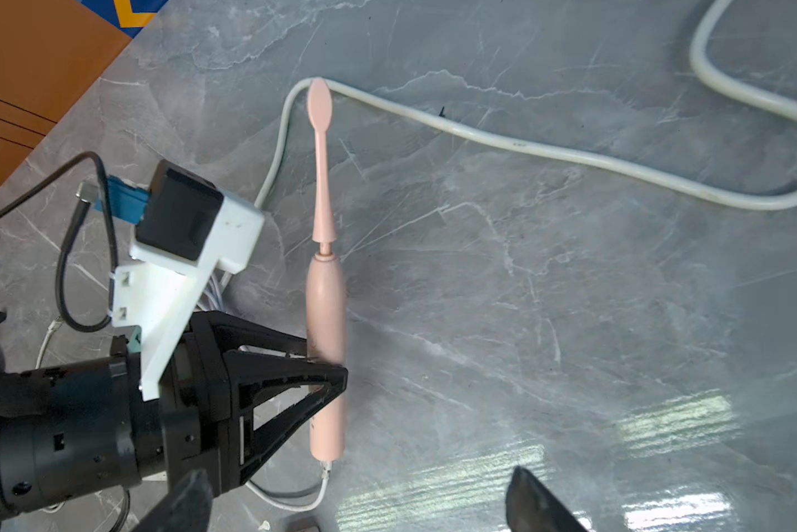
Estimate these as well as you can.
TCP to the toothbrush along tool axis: 5.1 inches.
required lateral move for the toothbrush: Left.
